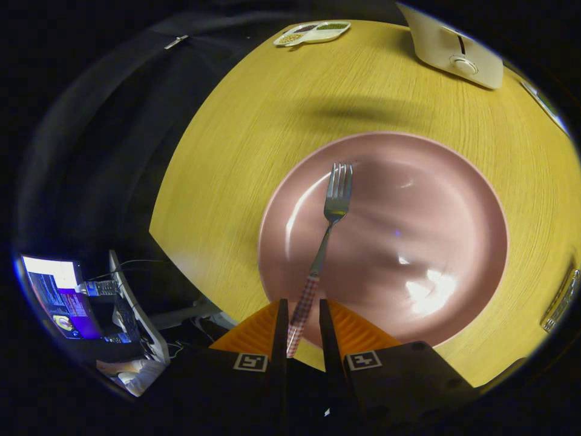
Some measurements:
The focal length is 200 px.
> What's the length of the vector from point 417,231 to point 300,142 in mm? Roughly is fine.
162
> what is distance of point 328,102 to the camera
Answer in mm. Roughly is fine.
200
> Point 330,343 and point 417,231: which one is nearer to the camera?
point 330,343
> Which lies at the greater depth: point 300,142 or point 156,126?
point 156,126
> What's the camera depth reading for point 227,211 in mm? Roughly is fine.
250
> Work out how far point 156,126 is from point 227,211. Answer in mm. Roughly is fine.
637
> Where along the depth axis is point 239,234, counting from the camera in mm? Roughly is fine.
236
> Report the point-to-point distance between point 239,234 and point 328,102. Answer in mm. Roughly is fine.
216
